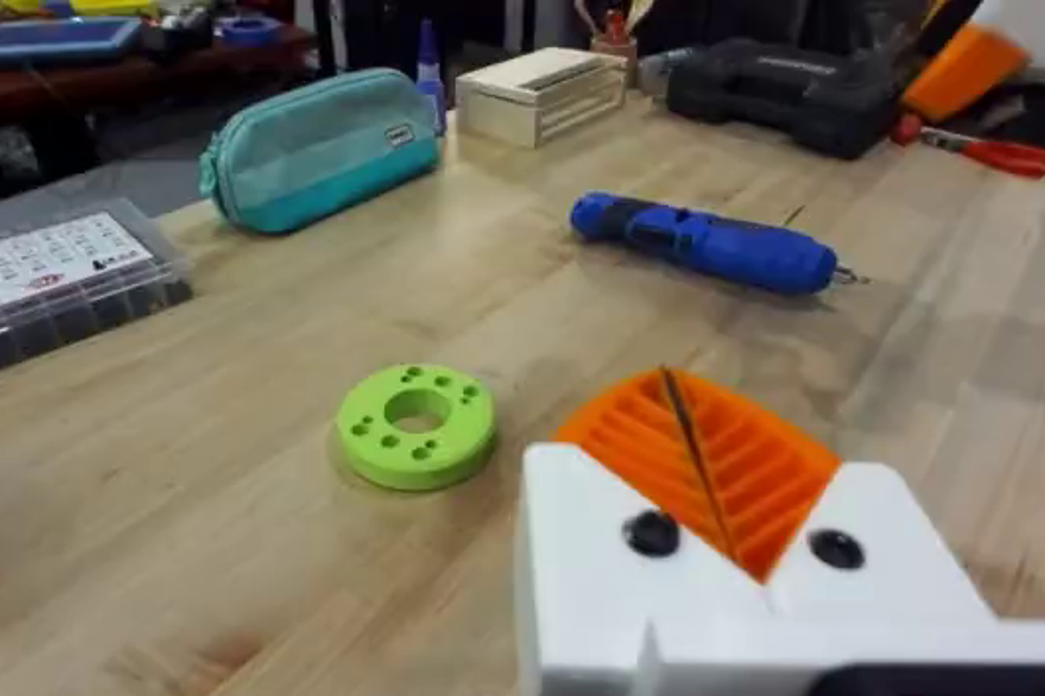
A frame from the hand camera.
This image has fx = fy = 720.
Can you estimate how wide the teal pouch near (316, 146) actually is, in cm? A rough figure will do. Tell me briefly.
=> The width across the teal pouch near (316, 146) works out to 11 cm.
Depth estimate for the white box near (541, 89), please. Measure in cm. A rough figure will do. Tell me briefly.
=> The depth of the white box near (541, 89) is 76 cm.
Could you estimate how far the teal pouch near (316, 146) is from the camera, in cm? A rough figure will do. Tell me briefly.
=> Relative to the camera, the teal pouch near (316, 146) sits at a depth of 62 cm.
